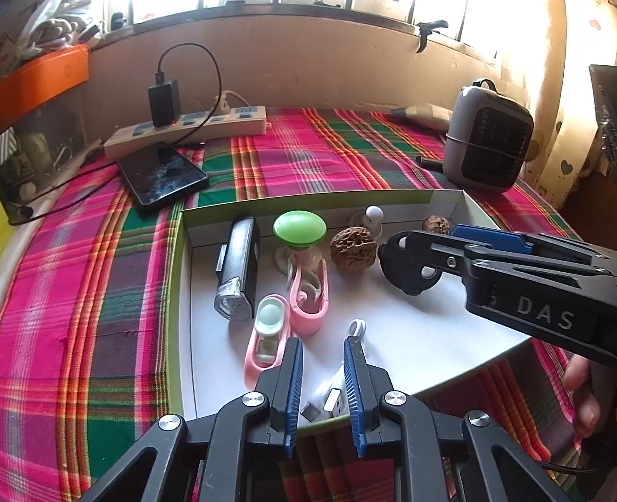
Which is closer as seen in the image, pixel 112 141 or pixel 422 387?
pixel 422 387

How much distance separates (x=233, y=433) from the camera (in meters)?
0.058

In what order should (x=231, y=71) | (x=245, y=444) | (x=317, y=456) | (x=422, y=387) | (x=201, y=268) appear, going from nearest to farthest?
(x=245, y=444) → (x=317, y=456) → (x=422, y=387) → (x=201, y=268) → (x=231, y=71)

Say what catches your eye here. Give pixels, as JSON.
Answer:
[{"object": "white cable", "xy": [338, 394]}]

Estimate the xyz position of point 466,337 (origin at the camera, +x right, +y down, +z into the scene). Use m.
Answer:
(0.106, 0.056, 0.156)

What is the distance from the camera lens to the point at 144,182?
251 mm

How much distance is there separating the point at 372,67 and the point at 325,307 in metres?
0.542

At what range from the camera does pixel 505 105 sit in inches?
8.91

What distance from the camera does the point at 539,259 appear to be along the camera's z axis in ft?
0.251

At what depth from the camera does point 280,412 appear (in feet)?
0.228

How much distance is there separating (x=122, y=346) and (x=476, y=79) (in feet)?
2.675

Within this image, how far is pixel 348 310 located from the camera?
16.7 cm

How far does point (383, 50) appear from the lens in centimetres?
44.6

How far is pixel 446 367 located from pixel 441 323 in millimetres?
32

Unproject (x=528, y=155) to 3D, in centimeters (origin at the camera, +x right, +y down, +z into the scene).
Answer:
(42.0, -20.0, 38.7)

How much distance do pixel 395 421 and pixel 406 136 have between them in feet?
1.516

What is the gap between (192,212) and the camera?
177mm

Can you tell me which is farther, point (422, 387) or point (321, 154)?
point (321, 154)
